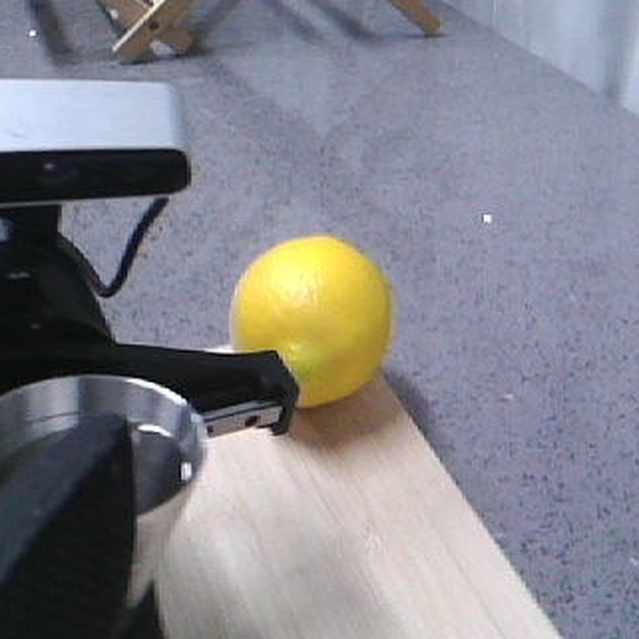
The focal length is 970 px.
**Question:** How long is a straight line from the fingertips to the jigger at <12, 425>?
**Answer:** Roughly 125 mm.

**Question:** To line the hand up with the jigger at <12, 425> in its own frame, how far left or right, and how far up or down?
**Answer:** Left 84 mm, down 43 mm.

